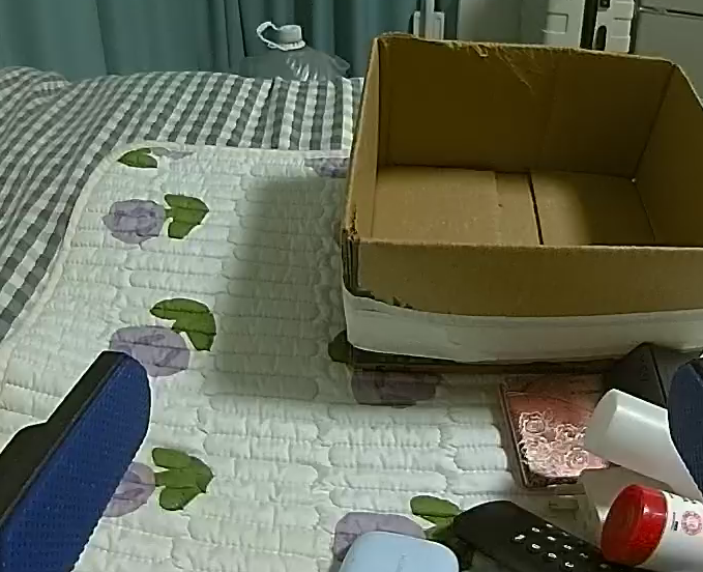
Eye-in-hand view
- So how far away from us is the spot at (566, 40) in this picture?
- 161.2 cm
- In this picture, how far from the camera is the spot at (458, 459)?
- 31.7 cm
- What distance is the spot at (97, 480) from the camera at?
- 9.5 cm
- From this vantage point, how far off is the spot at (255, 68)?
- 158.3 cm
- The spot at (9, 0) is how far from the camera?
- 109.9 cm
